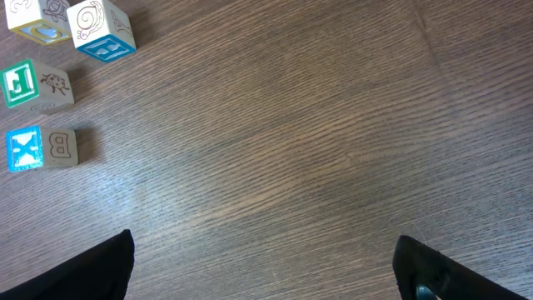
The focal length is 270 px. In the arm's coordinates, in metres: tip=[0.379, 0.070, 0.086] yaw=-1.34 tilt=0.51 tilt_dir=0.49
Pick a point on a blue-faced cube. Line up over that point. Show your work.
Blue-faced cube: at (101, 27)
Spot straight below the gripper: (284, 206)
Error right in the picture ≈ -0.127 m
Error up in the picture ≈ 0.124 m
Picture right, in the arm's axes = (cos(yaw), sin(yaw)) = (cos(-1.34), sin(-1.34)) = (0.229, -0.973)
Picture up, in the arm's axes = (-sin(yaw), cos(yaw)) = (0.973, 0.229)
Move = error right × picture right + error up × picture up = -0.127 × (0.229, -0.973) + 0.124 × (0.973, 0.229) = (0.092, 0.152) m
Target = tip + move = (0.379, 0.070) + (0.092, 0.152) = (0.471, 0.222) m
Distance to move = √(0.092² + 0.152²) = 0.178 m
Already lined up (within 0.02 m)? 0.178 ≥ 0.02, so no
